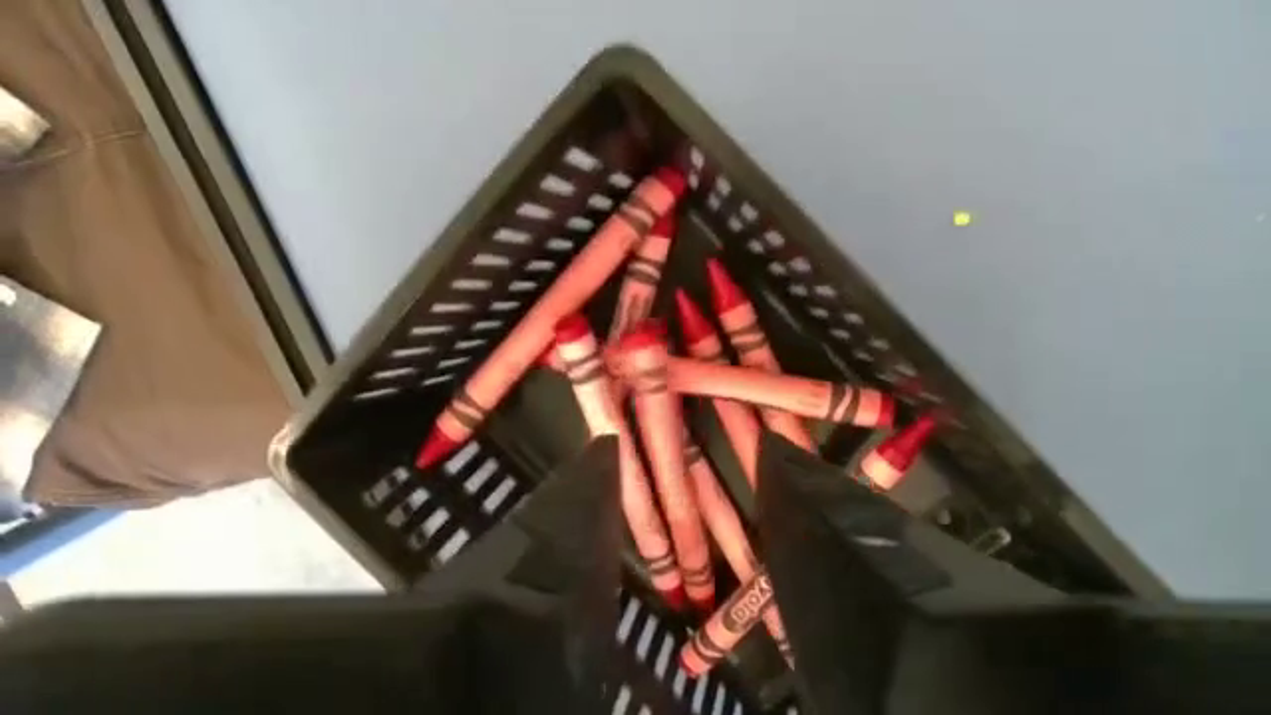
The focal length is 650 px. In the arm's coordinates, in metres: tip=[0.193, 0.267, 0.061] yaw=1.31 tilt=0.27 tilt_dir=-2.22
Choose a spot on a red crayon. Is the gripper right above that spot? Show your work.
Red crayon: at (668, 459)
Spot straight below the gripper: (725, 382)
Gap right in the image ≈ -0.013 m
Gap up in the image ≈ -0.020 m
Image right, in the arm's axes = (cos(yaw), sin(yaw)) = (cos(1.31), sin(1.31)) = (0.258, 0.966)
Image up, in the arm's axes = (-sin(yaw), cos(yaw)) = (-0.966, 0.258)
Move = gap right * image right + gap up * image up = -0.013 * (0.258, 0.966) + (-0.020) * (-0.966, 0.258) = (0.016, -0.018) m
Target = tip + move = (0.193, 0.267) + (0.016, -0.018) = (0.209, 0.249) m
Distance to move = sqrt(0.016^2 + (-0.018)^2) = 0.024 m
Lined up (within 0.02 m)? 0.024 >= 0.02, so no
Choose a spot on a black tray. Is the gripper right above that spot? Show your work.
Black tray: at (378, 429)
Spot straight below the gripper: (725, 382)
Gap right in the image ≈ -0.074 m
Gap up in the image ≈ -0.008 m
Image right, in the arm's axes = (cos(yaw), sin(yaw)) = (cos(1.31), sin(1.31)) = (0.258, 0.966)
Image up, in the arm's axes = (-sin(yaw), cos(yaw)) = (-0.966, 0.258)
Move = gap right * image right + gap up * image up = -0.074 * (0.258, 0.966) + (-0.008) * (-0.966, 0.258) = (-0.011, -0.074) m
Target = tip + move = (0.193, 0.267) + (-0.011, -0.074) = (0.182, 0.193) m
Distance to move = sqrt((-0.011)^2 + (-0.074)^2) = 0.075 m
Lined up (within 0.02 m)? 0.075 >= 0.02, so no
